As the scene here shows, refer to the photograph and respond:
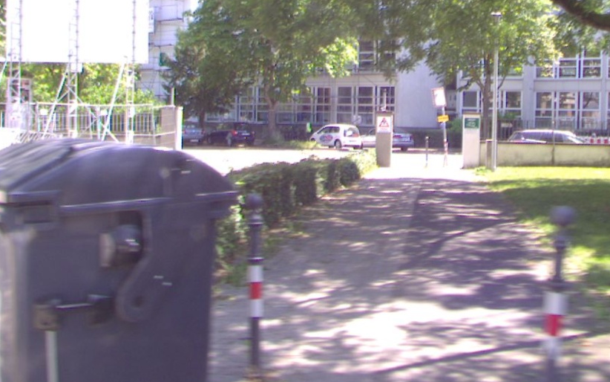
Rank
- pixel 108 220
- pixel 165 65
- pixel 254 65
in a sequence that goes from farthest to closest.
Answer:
1. pixel 165 65
2. pixel 254 65
3. pixel 108 220

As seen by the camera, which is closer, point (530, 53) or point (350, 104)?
point (530, 53)

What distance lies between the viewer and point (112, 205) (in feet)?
10.7

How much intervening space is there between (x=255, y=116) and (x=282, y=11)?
46.8 m

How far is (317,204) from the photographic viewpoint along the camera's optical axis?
12.3 meters

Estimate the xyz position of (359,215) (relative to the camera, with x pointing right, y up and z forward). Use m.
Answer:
(0.83, -0.34, 10.82)

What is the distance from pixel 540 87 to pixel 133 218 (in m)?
54.8

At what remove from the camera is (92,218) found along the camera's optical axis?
3.23 m

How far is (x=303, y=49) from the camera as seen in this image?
617 inches

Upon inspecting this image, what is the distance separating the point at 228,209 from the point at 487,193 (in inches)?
466

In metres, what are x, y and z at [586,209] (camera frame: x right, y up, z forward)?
(4.42, -0.29, 11.06)

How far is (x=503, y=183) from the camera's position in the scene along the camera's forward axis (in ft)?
55.2

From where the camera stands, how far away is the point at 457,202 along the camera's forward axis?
12.6 meters

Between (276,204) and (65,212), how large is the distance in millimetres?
6776

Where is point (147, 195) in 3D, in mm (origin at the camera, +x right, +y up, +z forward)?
(-675, -13, 3287)

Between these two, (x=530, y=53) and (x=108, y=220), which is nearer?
(x=108, y=220)

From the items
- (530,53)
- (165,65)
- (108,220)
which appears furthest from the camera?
(165,65)

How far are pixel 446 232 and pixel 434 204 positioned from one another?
294 centimetres

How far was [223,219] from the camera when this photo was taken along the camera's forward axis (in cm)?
356

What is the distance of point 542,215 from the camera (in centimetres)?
1041

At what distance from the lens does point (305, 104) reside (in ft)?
185

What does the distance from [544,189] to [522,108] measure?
134 feet

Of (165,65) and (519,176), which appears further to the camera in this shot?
(165,65)
